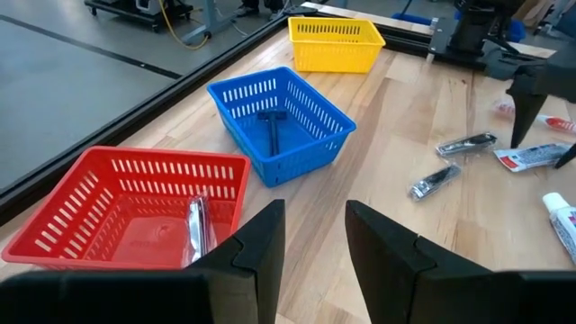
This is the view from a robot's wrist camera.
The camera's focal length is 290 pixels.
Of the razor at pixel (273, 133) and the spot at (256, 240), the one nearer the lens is the spot at (256, 240).
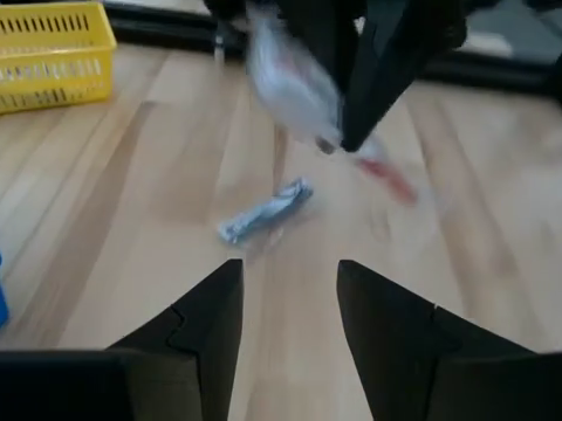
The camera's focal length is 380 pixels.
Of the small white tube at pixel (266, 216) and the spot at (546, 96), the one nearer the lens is the small white tube at pixel (266, 216).
